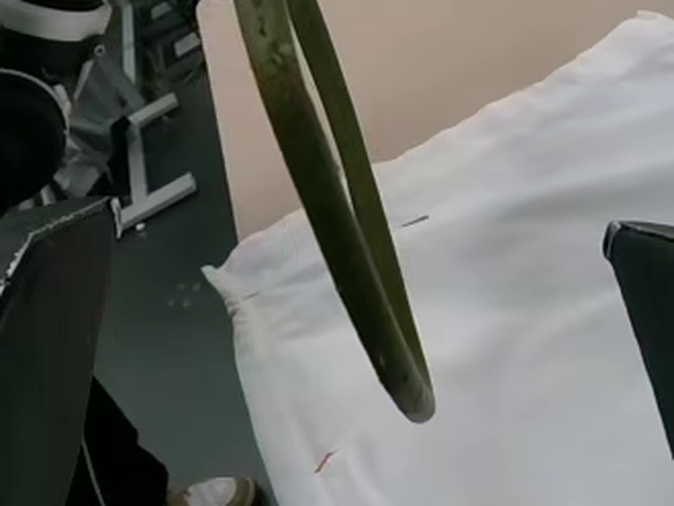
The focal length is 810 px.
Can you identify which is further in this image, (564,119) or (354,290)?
(564,119)

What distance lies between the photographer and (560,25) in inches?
16.87

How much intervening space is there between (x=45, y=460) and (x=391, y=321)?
0.035 meters

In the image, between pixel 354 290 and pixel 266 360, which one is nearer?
pixel 354 290

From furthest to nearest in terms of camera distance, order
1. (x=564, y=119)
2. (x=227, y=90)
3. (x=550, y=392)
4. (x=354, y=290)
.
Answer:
(x=227, y=90)
(x=564, y=119)
(x=550, y=392)
(x=354, y=290)

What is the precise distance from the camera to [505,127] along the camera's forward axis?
0.387 metres

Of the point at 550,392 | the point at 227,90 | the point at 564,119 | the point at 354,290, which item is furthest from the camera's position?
the point at 227,90

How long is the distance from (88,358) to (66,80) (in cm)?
25.8

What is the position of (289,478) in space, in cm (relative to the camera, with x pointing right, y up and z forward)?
(-1.7, -7.9, 29.6)

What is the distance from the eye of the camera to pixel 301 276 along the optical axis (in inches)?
14.54

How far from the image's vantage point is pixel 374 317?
0.079m

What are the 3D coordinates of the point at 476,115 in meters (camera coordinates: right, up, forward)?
(0.069, 0.069, 0.403)

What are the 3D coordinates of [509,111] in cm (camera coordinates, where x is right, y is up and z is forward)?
(8.3, 6.9, 39.3)

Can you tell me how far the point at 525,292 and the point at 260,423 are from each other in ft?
0.369

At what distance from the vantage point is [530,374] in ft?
0.938

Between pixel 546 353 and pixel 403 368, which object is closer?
pixel 403 368

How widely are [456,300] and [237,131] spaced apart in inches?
8.64

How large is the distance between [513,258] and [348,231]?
26.2 centimetres

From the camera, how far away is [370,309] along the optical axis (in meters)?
0.078

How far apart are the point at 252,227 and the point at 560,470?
0.205m

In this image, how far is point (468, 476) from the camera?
10.58 inches

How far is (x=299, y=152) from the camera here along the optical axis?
72mm

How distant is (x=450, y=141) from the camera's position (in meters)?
0.397
